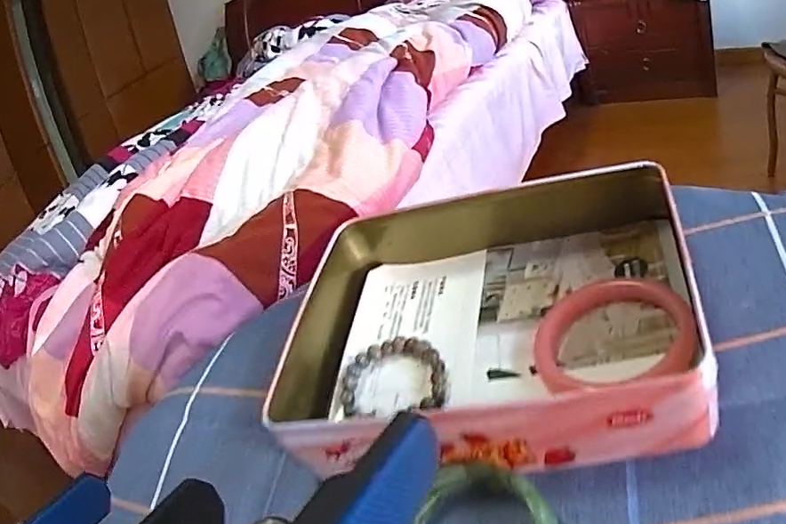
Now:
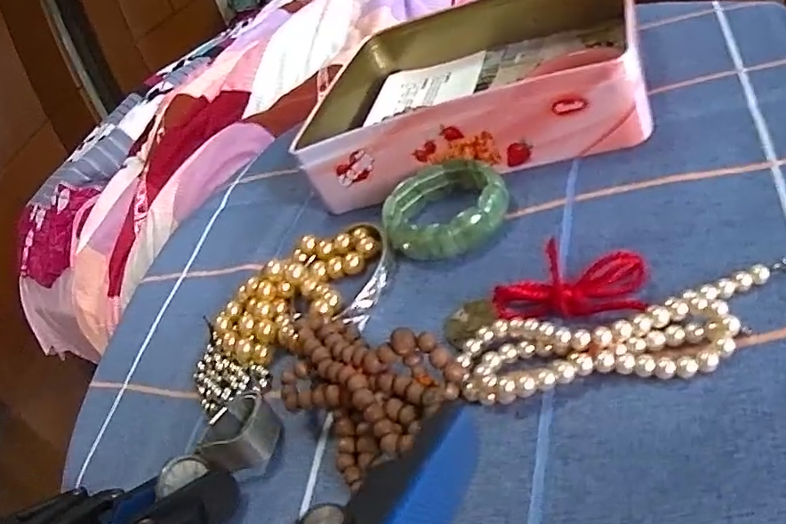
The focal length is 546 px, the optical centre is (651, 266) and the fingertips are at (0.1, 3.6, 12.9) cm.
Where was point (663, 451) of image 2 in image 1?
out of view
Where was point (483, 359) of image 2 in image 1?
out of view
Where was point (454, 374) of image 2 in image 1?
out of view
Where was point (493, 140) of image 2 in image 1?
[528, 445]
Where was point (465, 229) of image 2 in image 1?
out of view
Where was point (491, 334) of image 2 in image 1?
out of view
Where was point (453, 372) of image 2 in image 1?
out of view
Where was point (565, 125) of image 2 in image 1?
[622, 434]
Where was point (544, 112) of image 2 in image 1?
[597, 423]
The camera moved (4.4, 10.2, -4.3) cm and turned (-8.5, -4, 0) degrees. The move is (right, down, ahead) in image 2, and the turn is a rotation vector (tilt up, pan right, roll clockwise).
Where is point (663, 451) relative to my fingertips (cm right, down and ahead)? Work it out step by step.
In image 1: out of view, so can't triangulate
Depth: about 15.1 cm
Right of the camera: about 0.3 cm
Down from the camera: about 5.3 cm
Offset = (right, down, depth) - fingertips = (0.3, 5.3, 15.1) - (0.1, 3.6, 12.9) = (0.2, 1.7, 2.2) cm
Between the fingers? no
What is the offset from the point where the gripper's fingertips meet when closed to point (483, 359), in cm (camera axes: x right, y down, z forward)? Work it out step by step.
In image 1: out of view, so can't triangulate
Depth: about 18.1 cm
Right of the camera: about -5.8 cm
Down from the camera: about 3.2 cm
Offset = (right, down, depth) - fingertips = (-5.8, 3.2, 18.1) - (0.1, 3.6, 12.9) = (-5.9, -0.4, 5.2) cm
Between the fingers? no
